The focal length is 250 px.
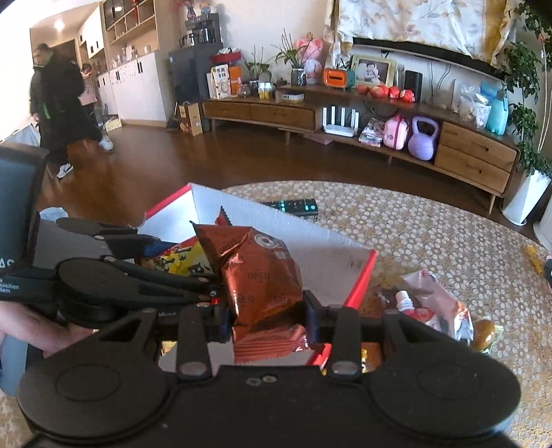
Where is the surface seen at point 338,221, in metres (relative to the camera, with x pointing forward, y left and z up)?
(0.447, -0.122, 0.023)

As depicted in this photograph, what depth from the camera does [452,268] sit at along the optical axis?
34.0 cm

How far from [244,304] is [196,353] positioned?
0.046m

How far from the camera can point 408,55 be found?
4.000ft

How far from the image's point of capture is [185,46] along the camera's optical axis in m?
2.039

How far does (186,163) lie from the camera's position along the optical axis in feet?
6.192

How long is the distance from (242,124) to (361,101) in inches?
49.09

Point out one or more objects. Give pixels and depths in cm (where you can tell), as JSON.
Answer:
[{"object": "remote", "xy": [293, 207]}, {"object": "brown foil Oreo packet", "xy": [262, 276], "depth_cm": 11.8}, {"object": "box", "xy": [331, 255], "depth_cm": 27.5}, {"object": "person", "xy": [59, 103]}]

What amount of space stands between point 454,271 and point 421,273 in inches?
4.07

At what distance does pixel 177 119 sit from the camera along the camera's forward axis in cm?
253.7

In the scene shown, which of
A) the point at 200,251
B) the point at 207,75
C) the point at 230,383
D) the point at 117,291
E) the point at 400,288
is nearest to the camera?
the point at 230,383

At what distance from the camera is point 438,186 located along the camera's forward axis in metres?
1.379

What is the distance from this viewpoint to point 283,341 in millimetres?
113

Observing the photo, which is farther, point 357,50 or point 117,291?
point 357,50

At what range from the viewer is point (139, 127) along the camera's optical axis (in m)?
2.983

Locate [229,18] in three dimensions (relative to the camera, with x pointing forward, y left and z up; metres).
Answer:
(1.760, 0.381, 2.038)

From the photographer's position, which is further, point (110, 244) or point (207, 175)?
point (207, 175)

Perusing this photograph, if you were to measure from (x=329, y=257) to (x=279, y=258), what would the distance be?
0.538 feet
